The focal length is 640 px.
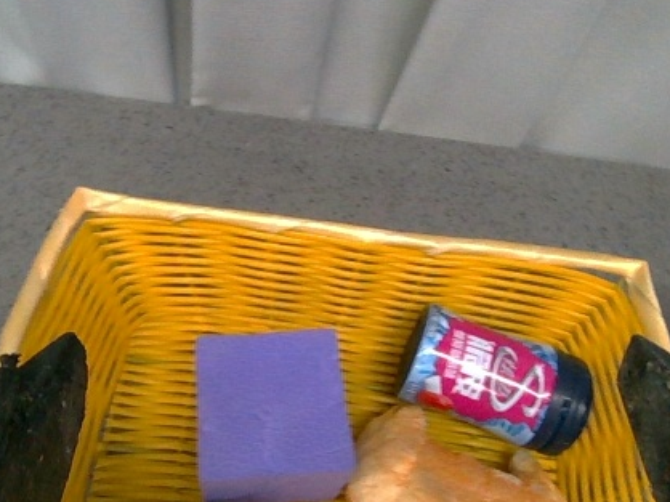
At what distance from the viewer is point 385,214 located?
391 mm

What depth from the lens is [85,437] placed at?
0.276 m

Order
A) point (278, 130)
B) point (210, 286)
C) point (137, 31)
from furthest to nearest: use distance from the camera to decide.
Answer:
point (278, 130) → point (137, 31) → point (210, 286)

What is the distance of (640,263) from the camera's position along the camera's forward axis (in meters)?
0.319

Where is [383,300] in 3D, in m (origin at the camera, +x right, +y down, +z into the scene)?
(0.024, 0.025, 0.325)

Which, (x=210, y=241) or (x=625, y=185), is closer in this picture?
(x=210, y=241)

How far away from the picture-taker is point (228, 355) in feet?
0.827

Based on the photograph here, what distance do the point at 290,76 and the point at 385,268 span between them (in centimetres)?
14.6

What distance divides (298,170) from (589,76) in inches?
7.35

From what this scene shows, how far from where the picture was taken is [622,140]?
1.454ft

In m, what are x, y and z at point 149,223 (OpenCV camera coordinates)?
(-0.088, -0.013, 0.297)

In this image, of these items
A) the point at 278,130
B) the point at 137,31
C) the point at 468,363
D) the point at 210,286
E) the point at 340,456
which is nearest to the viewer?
the point at 340,456

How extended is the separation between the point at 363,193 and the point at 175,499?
0.207m

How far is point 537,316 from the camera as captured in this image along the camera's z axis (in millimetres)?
332

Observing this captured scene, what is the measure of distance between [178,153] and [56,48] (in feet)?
0.317

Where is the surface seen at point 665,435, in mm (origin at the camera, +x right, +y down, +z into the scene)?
(46, 26, 93)

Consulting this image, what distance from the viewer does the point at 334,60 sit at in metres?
0.387

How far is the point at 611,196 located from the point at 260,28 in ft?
0.836

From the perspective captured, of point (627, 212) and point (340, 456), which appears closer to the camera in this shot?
point (340, 456)

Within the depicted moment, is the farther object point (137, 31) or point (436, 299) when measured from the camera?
point (137, 31)

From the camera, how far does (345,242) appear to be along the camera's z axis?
0.303 m

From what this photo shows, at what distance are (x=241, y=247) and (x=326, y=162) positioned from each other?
0.398ft

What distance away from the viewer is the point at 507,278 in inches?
12.65
